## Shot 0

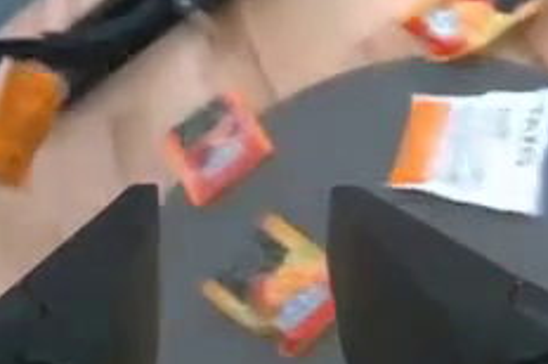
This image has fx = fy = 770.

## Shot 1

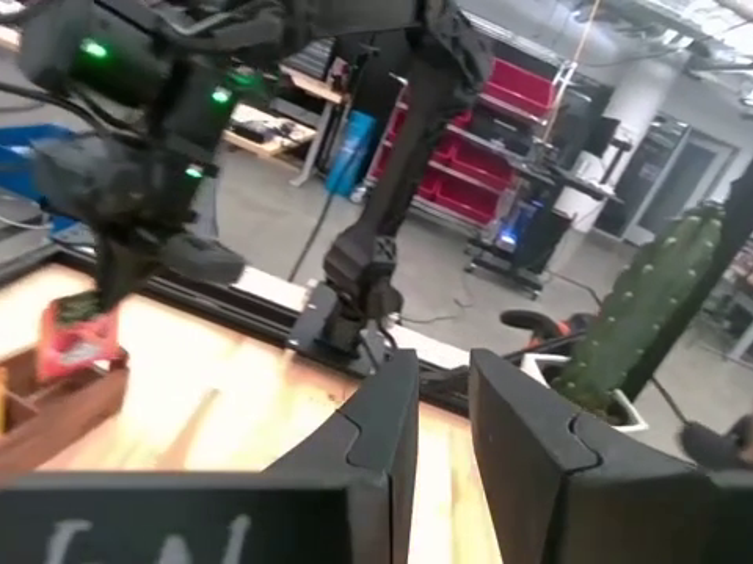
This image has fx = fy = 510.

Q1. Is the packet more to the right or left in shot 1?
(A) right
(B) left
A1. B

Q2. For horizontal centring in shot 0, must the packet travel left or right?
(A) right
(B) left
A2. B

